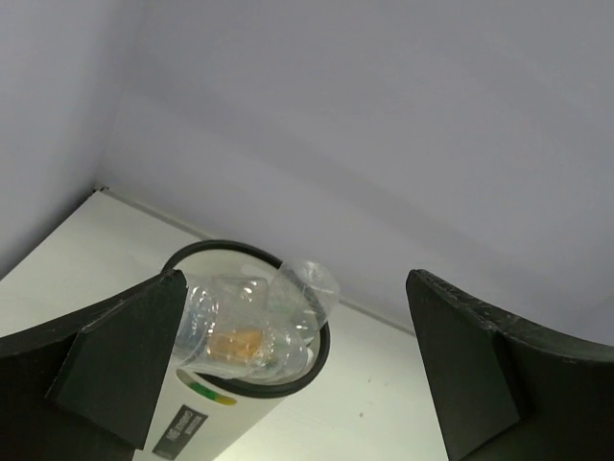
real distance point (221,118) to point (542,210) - 28 inches
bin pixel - (225,423)
